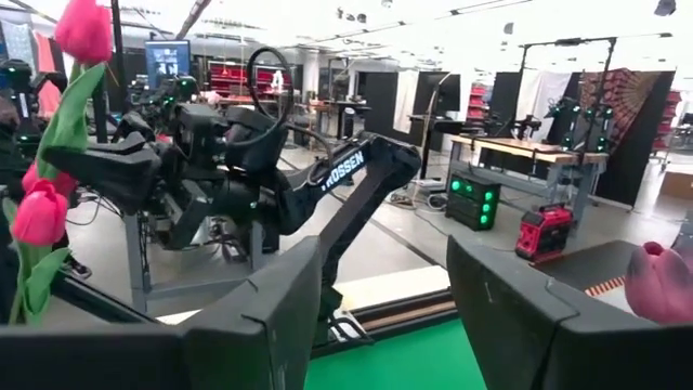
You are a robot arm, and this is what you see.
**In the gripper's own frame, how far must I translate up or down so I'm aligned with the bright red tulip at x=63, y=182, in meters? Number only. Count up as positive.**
-0.037

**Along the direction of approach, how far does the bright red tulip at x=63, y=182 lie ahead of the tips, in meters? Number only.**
0.172

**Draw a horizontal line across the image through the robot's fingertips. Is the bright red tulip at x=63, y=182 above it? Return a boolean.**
true

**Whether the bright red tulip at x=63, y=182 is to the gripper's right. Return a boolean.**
false

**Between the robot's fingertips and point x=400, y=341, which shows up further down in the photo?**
point x=400, y=341

